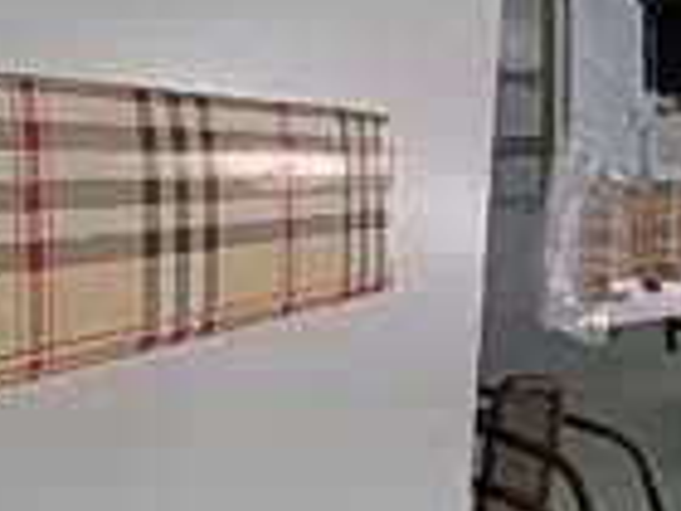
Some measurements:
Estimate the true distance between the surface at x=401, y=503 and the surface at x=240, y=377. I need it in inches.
6.0 in
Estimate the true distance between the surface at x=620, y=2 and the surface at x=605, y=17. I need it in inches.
3.8 in
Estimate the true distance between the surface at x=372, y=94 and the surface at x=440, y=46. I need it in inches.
3.3 in
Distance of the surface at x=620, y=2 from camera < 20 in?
no
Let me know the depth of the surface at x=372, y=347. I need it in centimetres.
46.2 cm
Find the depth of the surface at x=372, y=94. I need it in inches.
18.1 in
